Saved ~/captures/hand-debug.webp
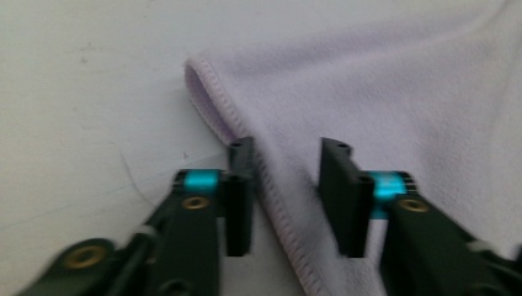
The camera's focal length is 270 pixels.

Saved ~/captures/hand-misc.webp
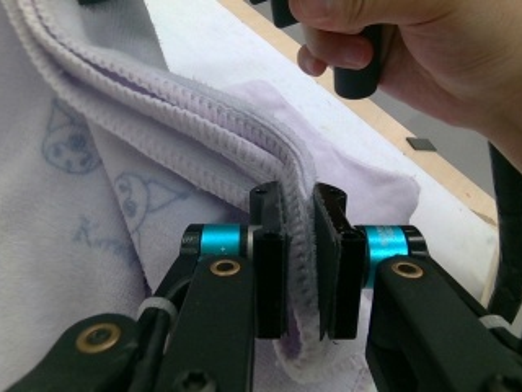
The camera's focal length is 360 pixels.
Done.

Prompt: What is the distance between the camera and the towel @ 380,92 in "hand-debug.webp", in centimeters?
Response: roughly 15.4cm

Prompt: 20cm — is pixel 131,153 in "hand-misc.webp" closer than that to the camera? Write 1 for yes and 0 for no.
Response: 1

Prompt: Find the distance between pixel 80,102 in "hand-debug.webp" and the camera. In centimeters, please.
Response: roughly 11.5cm

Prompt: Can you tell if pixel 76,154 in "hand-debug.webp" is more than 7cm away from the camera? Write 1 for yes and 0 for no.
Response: 1

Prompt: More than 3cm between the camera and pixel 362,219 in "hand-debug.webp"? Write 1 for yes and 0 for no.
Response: 1

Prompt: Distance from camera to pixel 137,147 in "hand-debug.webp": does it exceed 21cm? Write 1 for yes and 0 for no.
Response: 0

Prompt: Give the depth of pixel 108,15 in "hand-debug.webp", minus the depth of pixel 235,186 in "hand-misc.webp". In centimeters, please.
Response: 4.0cm

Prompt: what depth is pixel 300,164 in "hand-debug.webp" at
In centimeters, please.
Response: roughly 10.4cm

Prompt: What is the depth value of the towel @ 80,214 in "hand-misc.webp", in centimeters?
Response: roughly 14.2cm

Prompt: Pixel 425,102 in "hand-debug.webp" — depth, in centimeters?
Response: roughly 16.2cm

